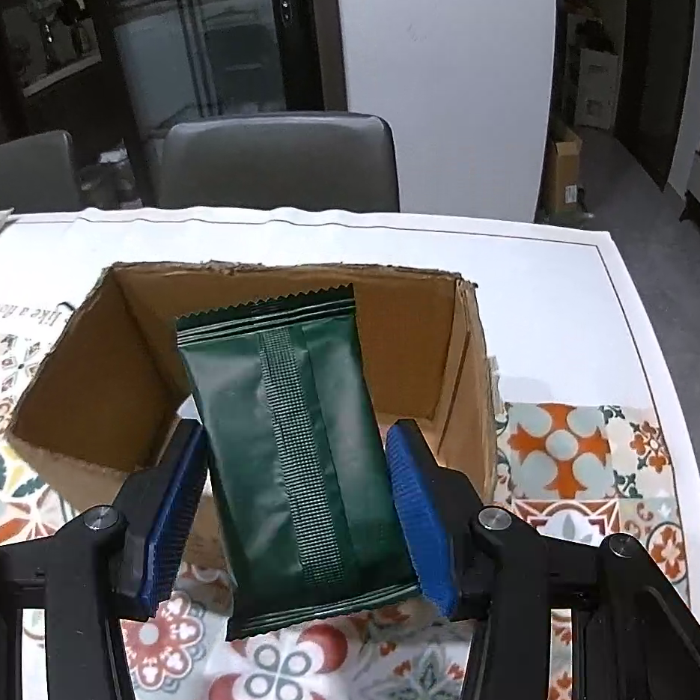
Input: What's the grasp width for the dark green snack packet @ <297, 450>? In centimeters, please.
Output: 4.5 cm
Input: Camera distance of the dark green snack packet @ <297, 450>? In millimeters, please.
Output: 113 mm
